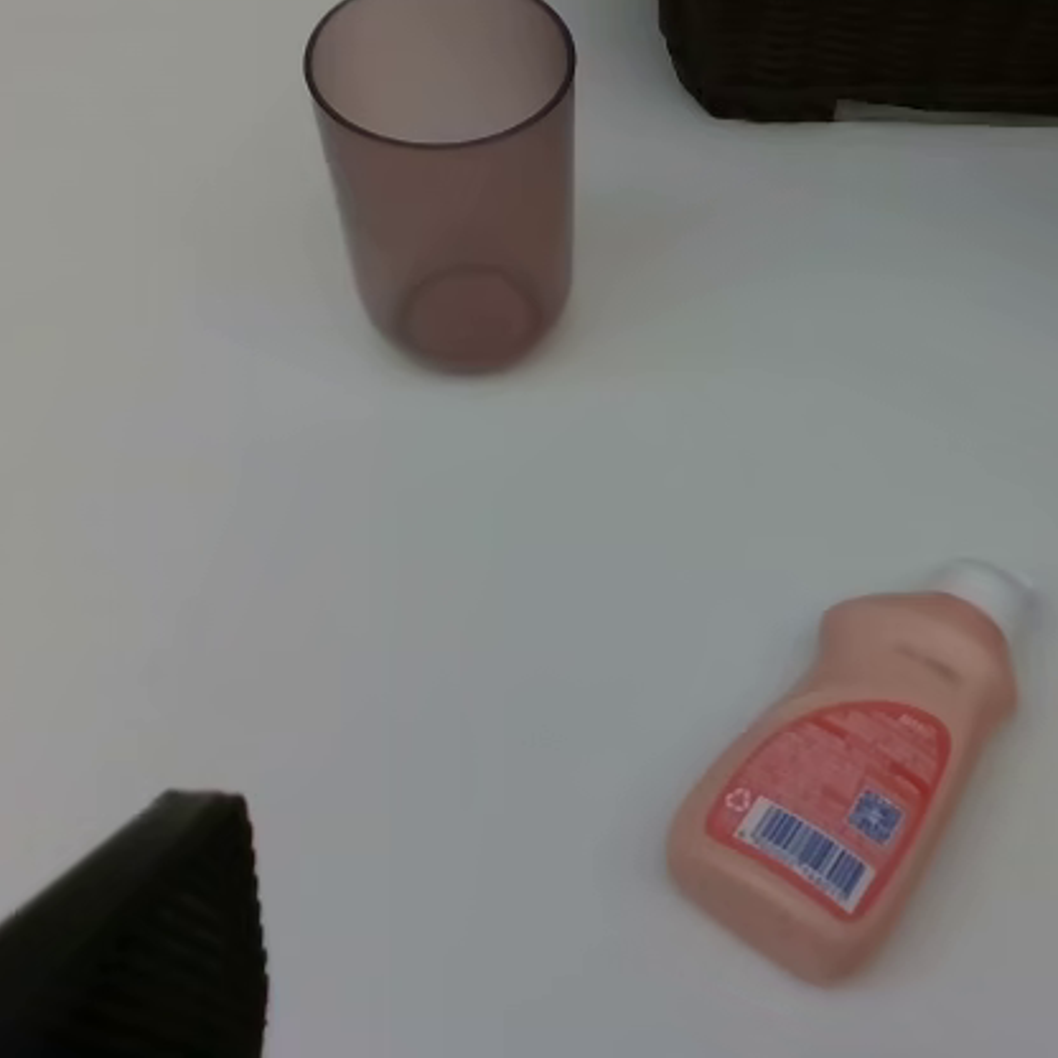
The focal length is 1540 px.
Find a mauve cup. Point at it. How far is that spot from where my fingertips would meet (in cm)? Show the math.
Where the fingertips would meet: at (721, 833), depth: about 12.4 cm
Mauve cup: at (438, 72), depth: about 43.8 cm
Forward = object depth - fingertip depth = 43.8 - 12.4 = 31.4 cm
Right of the fingertips: about -7.1 cm
Down from the fingertips: about -13.9 cm
Total distance = sqrt(forward^2 + right^2 + down^2) = sqrt(31.4^2 + (-7.1)^2 + (-13.9)^2) = 35.1 cm
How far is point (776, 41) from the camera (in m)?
0.496
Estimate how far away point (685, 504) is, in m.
0.442
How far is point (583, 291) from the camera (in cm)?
48.7
